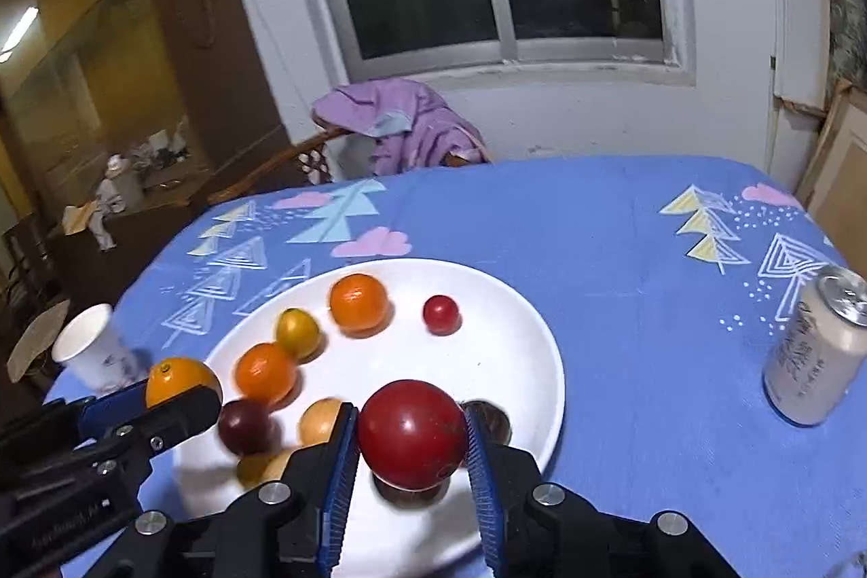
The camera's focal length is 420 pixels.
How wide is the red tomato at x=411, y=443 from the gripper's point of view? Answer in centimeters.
3.1 centimeters.
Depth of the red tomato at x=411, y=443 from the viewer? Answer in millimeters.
108 millimeters.
